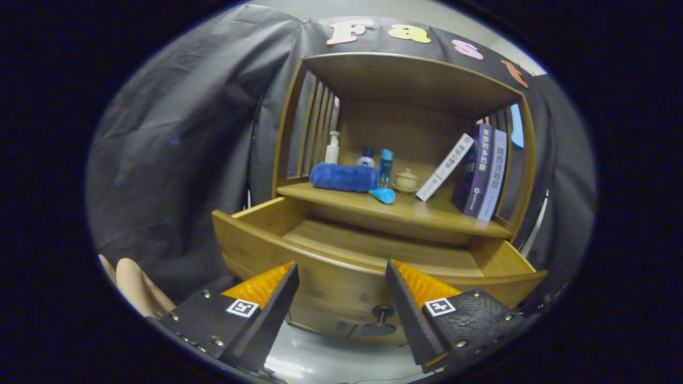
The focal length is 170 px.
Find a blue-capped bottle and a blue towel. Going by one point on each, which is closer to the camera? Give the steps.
Blue-capped bottle: pixel (387, 155), depth ≈ 51.9 cm
Blue towel: pixel (354, 179), depth ≈ 41.3 cm
Compare the depths: 41.3 < 51.9
Closer to the camera: blue towel
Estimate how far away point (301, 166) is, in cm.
44.3
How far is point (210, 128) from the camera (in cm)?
43.6
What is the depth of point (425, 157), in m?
0.56
